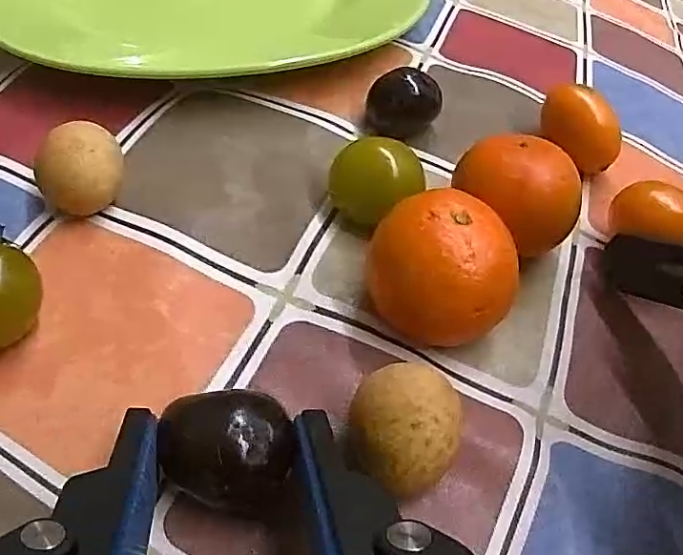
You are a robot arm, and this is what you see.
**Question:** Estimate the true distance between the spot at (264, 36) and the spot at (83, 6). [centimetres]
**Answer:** 9.6 centimetres

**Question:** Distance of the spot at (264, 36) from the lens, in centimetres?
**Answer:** 23.5 centimetres

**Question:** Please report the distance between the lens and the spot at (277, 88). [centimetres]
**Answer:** 21.9 centimetres

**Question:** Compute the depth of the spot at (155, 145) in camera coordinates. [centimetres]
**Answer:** 19.1 centimetres

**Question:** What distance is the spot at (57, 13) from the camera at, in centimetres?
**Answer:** 23.0 centimetres

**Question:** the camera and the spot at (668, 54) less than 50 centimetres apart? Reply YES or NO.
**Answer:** YES

